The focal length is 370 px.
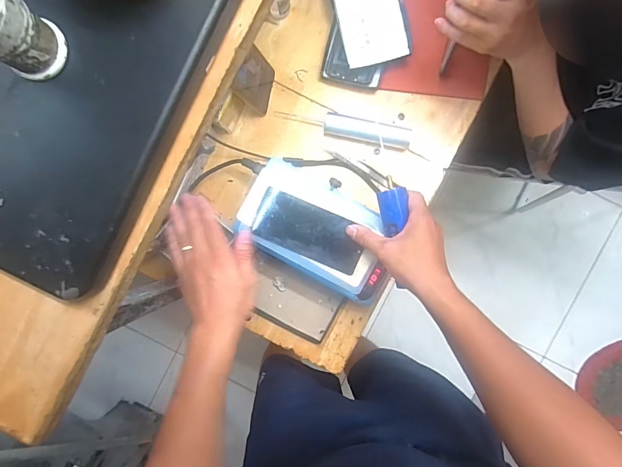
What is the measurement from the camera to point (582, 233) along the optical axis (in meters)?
1.230

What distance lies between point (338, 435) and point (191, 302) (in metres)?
0.285

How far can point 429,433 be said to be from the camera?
0.531 meters

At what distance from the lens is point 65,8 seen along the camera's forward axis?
20.9 centimetres

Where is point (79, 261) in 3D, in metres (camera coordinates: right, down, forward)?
(-0.136, 0.017, 0.216)

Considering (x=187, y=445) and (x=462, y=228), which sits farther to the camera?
(x=462, y=228)

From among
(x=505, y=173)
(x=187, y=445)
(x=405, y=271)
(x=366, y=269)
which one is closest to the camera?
(x=187, y=445)

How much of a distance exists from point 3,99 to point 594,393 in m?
1.654

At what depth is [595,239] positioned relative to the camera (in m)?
1.228

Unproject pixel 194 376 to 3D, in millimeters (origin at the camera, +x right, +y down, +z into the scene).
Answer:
(-127, 157, 403)

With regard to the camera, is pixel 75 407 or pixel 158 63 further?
pixel 75 407

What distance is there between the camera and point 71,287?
0.217 meters

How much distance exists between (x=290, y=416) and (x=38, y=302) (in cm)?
53.4

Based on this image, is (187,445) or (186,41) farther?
(187,445)

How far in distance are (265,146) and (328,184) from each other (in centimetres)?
16.9

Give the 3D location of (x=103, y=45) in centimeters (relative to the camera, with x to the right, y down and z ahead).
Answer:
(-11.9, -10.8, 21.1)

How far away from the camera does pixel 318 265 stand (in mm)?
496

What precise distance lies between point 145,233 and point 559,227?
138.1 cm

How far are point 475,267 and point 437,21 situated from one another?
0.988 meters

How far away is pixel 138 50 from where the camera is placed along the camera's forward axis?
0.693 feet

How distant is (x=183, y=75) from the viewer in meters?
0.214

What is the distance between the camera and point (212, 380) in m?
0.407

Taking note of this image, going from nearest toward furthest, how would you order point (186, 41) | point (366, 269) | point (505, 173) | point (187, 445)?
point (186, 41) < point (187, 445) < point (366, 269) < point (505, 173)
